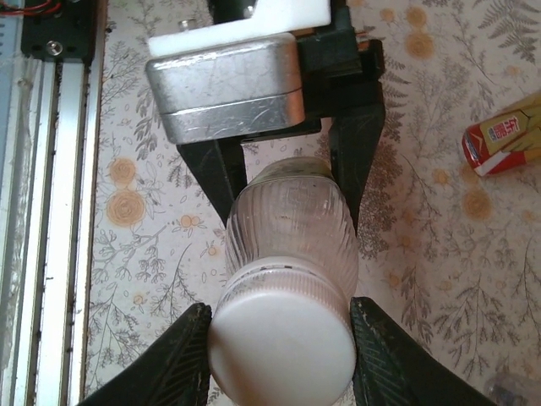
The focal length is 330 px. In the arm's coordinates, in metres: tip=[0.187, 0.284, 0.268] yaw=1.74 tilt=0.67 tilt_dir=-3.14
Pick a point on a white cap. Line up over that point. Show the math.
White cap: at (281, 346)
Where the gripper would land: (278, 316)
Gap right in the picture ≈ 0.000 m
Gap up in the picture ≈ -0.006 m
Picture right, in the arm's axes = (cos(yaw), sin(yaw)) = (cos(1.74), sin(1.74)) = (-0.168, 0.986)
Picture up, in the arm's axes = (-sin(yaw), cos(yaw)) = (-0.986, -0.168)
Move = gap right × picture right + gap up × picture up = 0.000 × (-0.168, 0.986) + (-0.006) × (-0.986, -0.168) = (0.006, 0.001) m
New position = tip + move = (0.187, 0.284) + (0.006, 0.001) = (0.193, 0.285) m
Distance to move = √(0.006² + 0.001²) = 0.006 m
Lined up before the move (within 0.02 m)? 0.006 < 0.02, so yes
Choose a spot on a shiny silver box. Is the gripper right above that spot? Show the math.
Shiny silver box: at (228, 88)
Where the gripper would land: (278, 316)
Gap right in the picture ≈ -0.015 m
Gap up in the picture ≈ 0.060 m
Picture right, in the arm's axes = (cos(yaw), sin(yaw)) = (cos(1.74), sin(1.74)) = (-0.168, 0.986)
Picture up, in the arm's axes = (-sin(yaw), cos(yaw)) = (-0.986, -0.168)
Move = gap right × picture right + gap up × picture up = -0.015 × (-0.168, 0.986) + 0.060 × (-0.986, -0.168) = (-0.057, -0.025) m
New position = tip + move = (0.187, 0.284) + (-0.057, -0.025) = (0.130, 0.259) m
Distance to move = √((-0.057)² + (-0.025)²) = 0.062 m
Lined up (within 0.02 m)? 0.062 ≥ 0.02, so no
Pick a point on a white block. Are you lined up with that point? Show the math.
White block: at (254, 21)
Where the gripper would land: (278, 316)
Gap right in the picture ≈ -0.008 m
Gap up in the picture ≈ 0.078 m
Picture right, in the arm's axes = (cos(yaw), sin(yaw)) = (cos(1.74), sin(1.74)) = (-0.168, 0.986)
Picture up, in the arm's axes = (-sin(yaw), cos(yaw)) = (-0.986, -0.168)
Move = gap right × picture right + gap up × picture up = -0.008 × (-0.168, 0.986) + 0.078 × (-0.986, -0.168) = (-0.076, -0.021) m
New position = tip + move = (0.187, 0.284) + (-0.076, -0.021) = (0.111, 0.263) m
Distance to move = √((-0.076)² + (-0.021)²) = 0.079 m
Lined up (within 0.02 m)? 0.079 ≥ 0.02, so no
